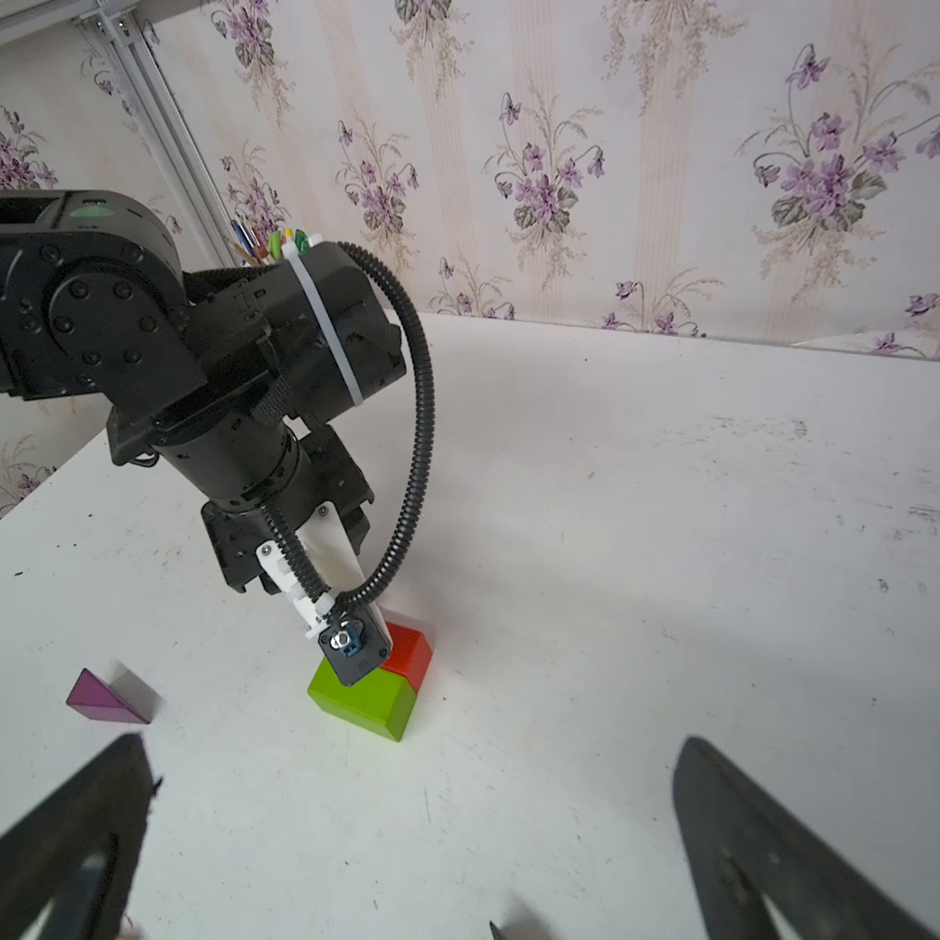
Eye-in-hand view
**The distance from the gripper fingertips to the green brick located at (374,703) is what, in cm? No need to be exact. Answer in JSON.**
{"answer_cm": 25}

